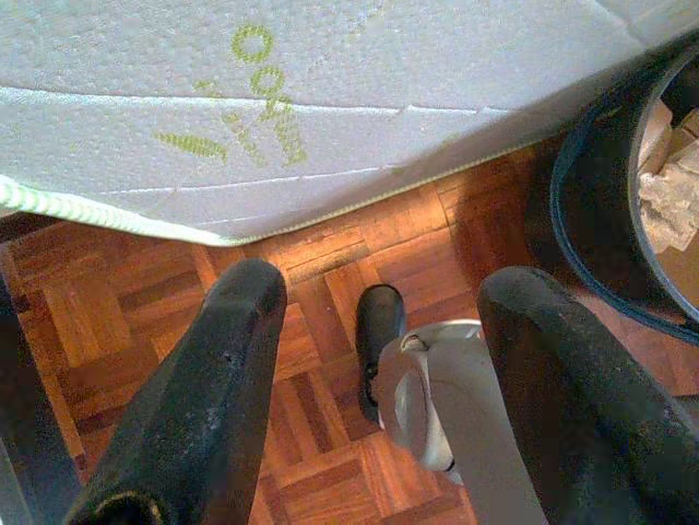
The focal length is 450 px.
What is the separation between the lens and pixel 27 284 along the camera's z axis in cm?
64.3

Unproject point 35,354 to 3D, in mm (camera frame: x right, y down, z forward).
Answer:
(-460, 137, 642)

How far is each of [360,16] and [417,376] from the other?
0.717 feet

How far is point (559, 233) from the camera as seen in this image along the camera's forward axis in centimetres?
46.1

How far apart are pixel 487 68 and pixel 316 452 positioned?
571 mm

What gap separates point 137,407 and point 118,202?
22.8cm

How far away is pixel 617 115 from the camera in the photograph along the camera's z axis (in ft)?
1.295

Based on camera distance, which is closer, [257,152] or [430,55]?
[430,55]

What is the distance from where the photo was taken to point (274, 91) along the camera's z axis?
0.175 m

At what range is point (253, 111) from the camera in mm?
184

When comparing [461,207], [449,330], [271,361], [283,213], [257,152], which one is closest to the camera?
[271,361]

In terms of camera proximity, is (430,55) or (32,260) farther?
(32,260)

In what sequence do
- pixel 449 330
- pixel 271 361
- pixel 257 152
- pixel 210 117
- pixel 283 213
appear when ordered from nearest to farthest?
pixel 271 361 → pixel 210 117 → pixel 257 152 → pixel 449 330 → pixel 283 213

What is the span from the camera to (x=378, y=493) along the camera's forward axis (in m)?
0.643

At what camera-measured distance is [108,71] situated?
132 millimetres

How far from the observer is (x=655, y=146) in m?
0.440

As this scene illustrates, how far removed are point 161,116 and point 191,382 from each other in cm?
13.5

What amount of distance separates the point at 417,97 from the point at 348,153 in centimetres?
7.8

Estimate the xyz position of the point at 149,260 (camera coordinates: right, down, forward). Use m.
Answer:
(-0.292, -0.001, 0.639)

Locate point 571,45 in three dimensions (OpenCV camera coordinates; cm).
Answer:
(13.2, -12.8, 25.8)

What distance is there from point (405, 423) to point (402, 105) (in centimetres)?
21.6

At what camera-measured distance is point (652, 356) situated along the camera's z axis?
64.3 centimetres

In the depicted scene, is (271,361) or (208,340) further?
(271,361)
